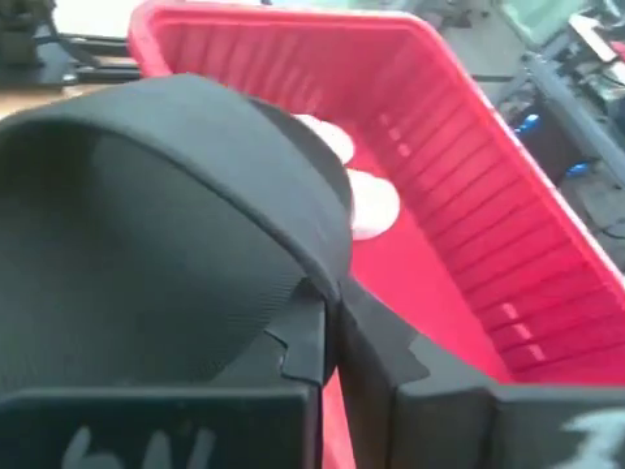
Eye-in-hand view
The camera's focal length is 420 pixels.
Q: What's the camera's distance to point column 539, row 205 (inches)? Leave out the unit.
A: 21.6
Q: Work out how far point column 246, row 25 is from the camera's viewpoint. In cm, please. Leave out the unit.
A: 45.9
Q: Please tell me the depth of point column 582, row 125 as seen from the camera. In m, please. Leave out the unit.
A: 2.846
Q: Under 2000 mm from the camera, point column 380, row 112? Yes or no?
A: yes
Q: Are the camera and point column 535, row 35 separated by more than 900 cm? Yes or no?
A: no
